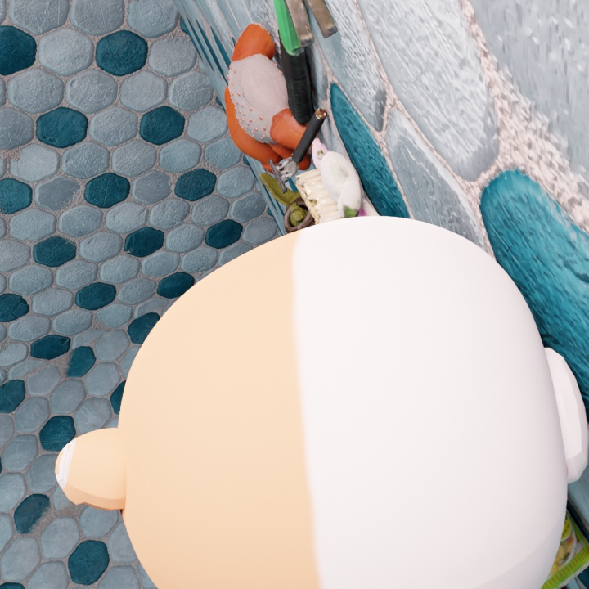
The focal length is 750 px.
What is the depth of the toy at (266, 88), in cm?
90.2
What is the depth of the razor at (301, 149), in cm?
81.5
